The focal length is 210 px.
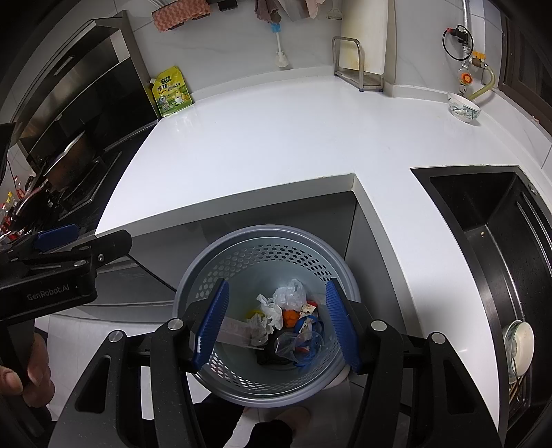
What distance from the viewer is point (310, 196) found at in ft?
1.03

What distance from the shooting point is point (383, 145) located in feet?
1.03

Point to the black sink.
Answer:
[483, 214]

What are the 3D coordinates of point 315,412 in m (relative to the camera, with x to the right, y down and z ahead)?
(0.161, 0.746, 0.650)

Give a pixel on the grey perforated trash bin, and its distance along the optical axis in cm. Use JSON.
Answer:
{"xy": [241, 255], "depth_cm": 36.9}

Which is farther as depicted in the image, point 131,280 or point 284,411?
point 284,411

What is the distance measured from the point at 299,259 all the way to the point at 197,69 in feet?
2.39

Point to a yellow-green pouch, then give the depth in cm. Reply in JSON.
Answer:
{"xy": [172, 92], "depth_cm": 57.1}

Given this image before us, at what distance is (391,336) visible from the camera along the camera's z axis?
66 millimetres

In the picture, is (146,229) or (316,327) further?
(316,327)

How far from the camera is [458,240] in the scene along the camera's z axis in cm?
19.3

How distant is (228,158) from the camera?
1.145ft

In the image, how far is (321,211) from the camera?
0.36 metres

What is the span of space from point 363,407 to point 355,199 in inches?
13.57

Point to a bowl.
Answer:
(463, 107)

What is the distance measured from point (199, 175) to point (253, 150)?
0.10m

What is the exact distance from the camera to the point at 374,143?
31.9 centimetres

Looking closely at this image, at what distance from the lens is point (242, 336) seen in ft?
1.29

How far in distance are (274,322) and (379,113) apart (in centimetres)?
53.5

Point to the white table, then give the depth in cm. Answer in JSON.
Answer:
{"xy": [276, 137], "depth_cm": 36.4}

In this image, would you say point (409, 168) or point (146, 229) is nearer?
point (409, 168)

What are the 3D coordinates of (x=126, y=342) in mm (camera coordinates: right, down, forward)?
(-60, 42, 61)
